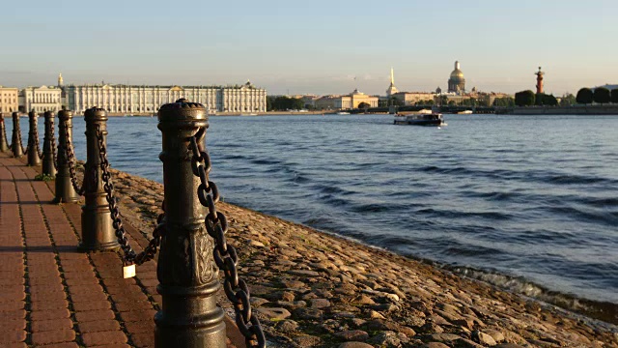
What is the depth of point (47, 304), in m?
3.656
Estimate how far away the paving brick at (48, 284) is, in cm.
401.6
